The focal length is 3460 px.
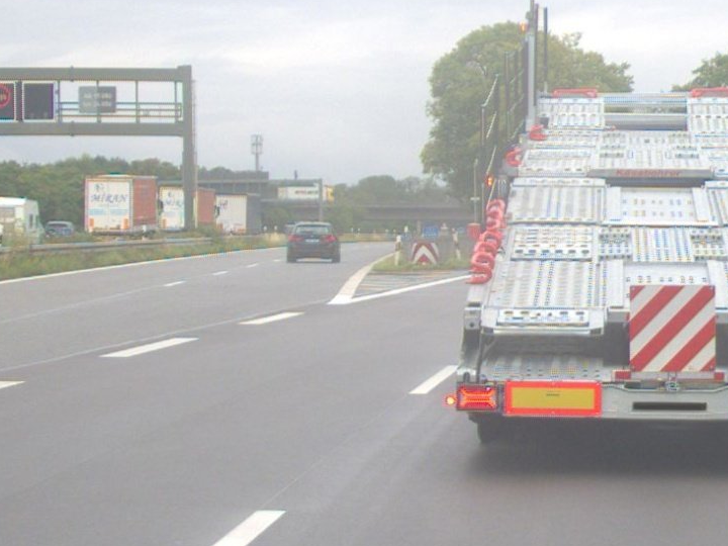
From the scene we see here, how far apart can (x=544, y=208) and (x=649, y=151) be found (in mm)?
5322

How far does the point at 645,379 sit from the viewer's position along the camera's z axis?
1971cm

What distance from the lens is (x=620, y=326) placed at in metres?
19.5

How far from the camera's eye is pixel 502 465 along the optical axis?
2011 cm

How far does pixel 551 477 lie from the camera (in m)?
19.3

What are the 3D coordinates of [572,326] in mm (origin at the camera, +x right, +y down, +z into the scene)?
(1185, 298, 19650)

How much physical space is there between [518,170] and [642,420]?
686 cm

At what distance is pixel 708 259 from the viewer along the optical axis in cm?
2221

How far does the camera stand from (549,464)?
19.8 metres

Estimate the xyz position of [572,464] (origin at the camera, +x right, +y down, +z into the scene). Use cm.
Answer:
(120, 109, 1984)

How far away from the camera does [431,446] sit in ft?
63.8

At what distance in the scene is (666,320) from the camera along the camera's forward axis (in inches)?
760

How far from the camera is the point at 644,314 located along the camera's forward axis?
1990 cm

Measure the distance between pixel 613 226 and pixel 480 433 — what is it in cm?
494

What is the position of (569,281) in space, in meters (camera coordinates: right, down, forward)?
(1.26, 0.05, 21.21)
